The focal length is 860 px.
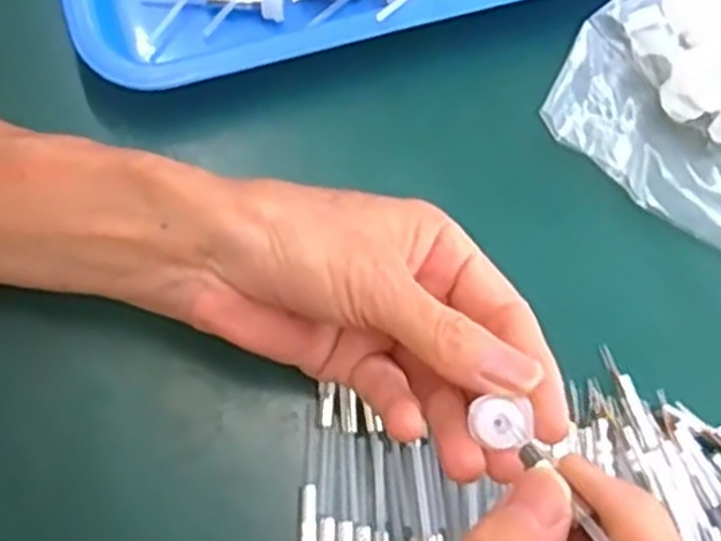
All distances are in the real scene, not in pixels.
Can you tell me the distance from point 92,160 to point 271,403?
11.8 centimetres

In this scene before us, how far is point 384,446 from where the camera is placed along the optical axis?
1.101 feet

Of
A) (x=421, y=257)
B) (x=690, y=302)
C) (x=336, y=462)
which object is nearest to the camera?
(x=421, y=257)

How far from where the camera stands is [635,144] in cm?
37.3

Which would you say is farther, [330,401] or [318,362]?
[330,401]

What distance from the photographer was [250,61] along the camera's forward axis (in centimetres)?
34.5

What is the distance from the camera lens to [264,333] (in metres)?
0.290

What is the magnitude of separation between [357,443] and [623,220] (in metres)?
0.144

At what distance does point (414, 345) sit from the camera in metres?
0.270

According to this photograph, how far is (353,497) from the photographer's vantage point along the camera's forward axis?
0.329 m

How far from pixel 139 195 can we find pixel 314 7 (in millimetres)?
144

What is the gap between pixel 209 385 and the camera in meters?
0.342

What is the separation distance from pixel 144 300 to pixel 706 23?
26.2 cm

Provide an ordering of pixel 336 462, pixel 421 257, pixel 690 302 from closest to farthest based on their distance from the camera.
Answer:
pixel 421 257 → pixel 336 462 → pixel 690 302

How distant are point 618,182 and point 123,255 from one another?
0.674 ft

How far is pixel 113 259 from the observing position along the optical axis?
28.7 cm

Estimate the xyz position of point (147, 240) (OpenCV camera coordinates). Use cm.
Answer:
(-7.1, -1.0, 28.1)

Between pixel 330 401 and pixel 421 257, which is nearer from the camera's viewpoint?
pixel 421 257

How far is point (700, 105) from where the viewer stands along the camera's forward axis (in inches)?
14.82

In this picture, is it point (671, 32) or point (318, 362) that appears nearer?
point (318, 362)

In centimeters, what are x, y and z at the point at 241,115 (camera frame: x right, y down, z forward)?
(-5.2, -6.8, 37.0)

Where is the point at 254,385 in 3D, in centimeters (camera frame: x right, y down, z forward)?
(-4.2, 4.5, 34.3)

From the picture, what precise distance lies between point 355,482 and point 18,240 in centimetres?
15.2
